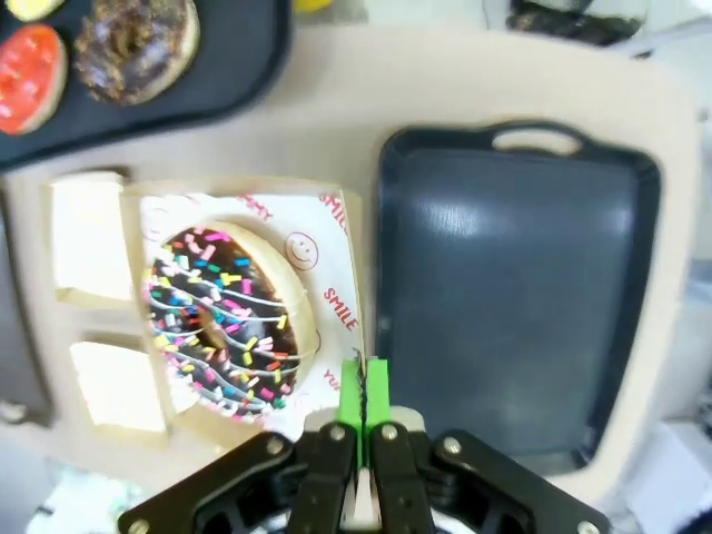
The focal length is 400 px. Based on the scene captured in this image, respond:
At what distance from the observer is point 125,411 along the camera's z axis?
0.46 meters

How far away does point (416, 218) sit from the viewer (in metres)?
0.36

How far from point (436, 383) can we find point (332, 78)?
0.32 m

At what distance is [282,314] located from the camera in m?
0.16

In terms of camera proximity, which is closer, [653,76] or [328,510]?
[328,510]

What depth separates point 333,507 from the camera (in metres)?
0.08

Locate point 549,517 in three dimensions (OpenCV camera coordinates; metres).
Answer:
(0.039, 0.049, 0.065)

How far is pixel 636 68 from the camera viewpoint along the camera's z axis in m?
0.30

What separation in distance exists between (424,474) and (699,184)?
469 mm

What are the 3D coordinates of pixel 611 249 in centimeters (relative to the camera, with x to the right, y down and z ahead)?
(26.2, -2.8, 35.8)

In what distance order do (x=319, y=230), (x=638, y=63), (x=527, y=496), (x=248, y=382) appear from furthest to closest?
(x=638, y=63)
(x=248, y=382)
(x=319, y=230)
(x=527, y=496)

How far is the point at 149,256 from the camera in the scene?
18.1 cm

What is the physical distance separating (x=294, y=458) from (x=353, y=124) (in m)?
0.31

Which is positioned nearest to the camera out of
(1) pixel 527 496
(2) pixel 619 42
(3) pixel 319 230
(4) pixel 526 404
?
(1) pixel 527 496

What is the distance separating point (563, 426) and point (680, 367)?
57.58 inches

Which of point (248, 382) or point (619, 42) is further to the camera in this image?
point (619, 42)

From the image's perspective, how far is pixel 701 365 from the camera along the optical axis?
131.1cm

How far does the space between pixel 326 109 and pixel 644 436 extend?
1.97 m

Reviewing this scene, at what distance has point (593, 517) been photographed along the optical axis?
0.06 m

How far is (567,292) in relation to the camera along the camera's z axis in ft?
1.23

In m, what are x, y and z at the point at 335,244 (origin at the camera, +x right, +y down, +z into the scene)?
(-0.008, -0.012, 0.152)

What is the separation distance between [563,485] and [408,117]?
1.694 feet
